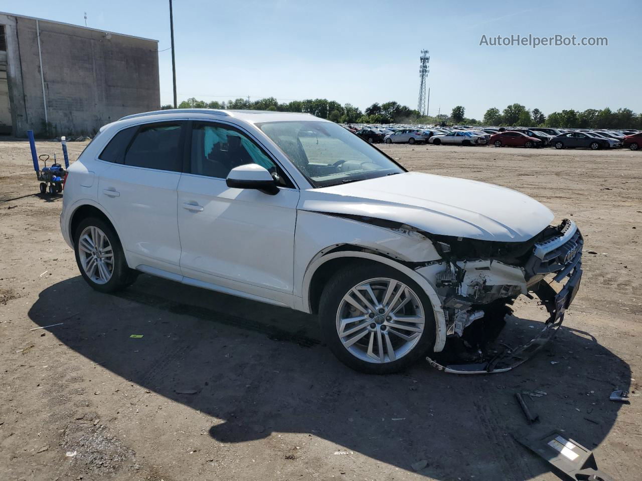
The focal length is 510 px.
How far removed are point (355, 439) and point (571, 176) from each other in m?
17.5

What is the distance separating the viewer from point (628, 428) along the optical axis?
3.09m

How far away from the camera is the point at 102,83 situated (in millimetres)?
44688

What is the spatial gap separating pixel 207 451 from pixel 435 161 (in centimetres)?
2359

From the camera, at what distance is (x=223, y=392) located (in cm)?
357

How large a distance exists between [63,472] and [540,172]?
1969 cm

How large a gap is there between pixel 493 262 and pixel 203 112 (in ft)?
9.50

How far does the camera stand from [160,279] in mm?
5996

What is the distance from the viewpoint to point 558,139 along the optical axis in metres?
41.3

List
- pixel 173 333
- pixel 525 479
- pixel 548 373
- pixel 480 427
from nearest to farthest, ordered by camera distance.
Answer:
pixel 525 479 < pixel 480 427 < pixel 548 373 < pixel 173 333

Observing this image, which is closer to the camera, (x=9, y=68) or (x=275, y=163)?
(x=275, y=163)

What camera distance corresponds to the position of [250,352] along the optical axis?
13.6 feet

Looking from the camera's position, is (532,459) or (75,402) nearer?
(532,459)

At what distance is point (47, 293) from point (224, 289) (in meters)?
2.45

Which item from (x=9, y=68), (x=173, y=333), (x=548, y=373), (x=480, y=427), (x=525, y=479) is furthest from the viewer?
(x=9, y=68)

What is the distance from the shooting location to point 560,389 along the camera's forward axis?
3.55 m

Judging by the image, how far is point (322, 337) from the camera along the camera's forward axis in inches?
176

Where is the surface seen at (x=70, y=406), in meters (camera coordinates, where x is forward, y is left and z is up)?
(3.39, 1.68, -1.11)

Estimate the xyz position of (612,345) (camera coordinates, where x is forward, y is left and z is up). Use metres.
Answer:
(4.22, -2.43, -0.88)

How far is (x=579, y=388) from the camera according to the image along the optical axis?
3564 millimetres

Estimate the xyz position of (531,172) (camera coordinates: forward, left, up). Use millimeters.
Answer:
(19141, -7985, 2573)

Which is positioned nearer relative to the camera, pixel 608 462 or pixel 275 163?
pixel 608 462

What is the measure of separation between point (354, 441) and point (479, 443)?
734 millimetres
